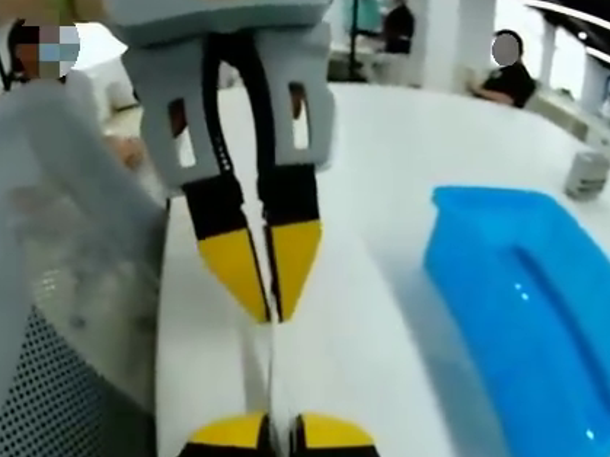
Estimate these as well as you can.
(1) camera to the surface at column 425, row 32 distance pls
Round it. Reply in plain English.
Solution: Roughly 124 in from the viewpoint.
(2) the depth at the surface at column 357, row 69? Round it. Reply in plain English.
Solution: Somewhere near 79 in.
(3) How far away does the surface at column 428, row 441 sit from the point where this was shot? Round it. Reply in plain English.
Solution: It's roughly 4 in from the lens.
